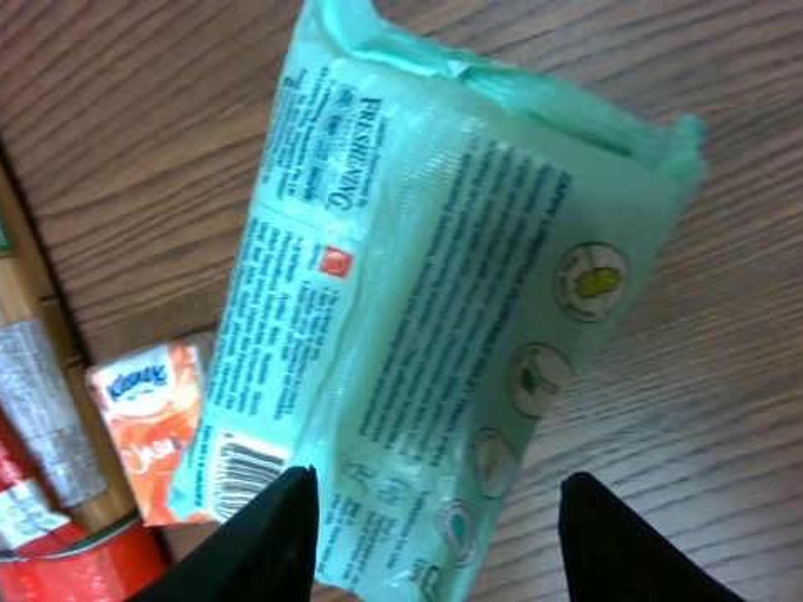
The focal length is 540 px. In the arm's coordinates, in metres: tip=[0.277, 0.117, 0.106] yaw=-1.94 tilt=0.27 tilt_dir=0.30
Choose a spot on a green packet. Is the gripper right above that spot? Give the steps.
Green packet: at (469, 203)
Spot straight below the gripper: (450, 471)
Error right in the picture ~ 0.003 m
Error up in the picture ~ 0.050 m
Picture right, in the arm's axes = (cos(yaw), sin(yaw)) = (cos(-1.94), sin(-1.94)) = (-0.361, -0.933)
Picture up, in the arm's axes = (-sin(yaw), cos(yaw)) = (0.933, -0.361)
Move = error right * picture right + error up * picture up = 0.003 * (-0.361, -0.933) + 0.050 * (0.933, -0.361) = (0.046, -0.021) m
New position = tip + move = (0.277, 0.117) + (0.046, -0.021) = (0.323, 0.096) m
Distance to move = sqrt(0.046**2 + (-0.021)**2) = 0.051 m
Lined up (within 0.02 m)? 0.051 >= 0.02, so no
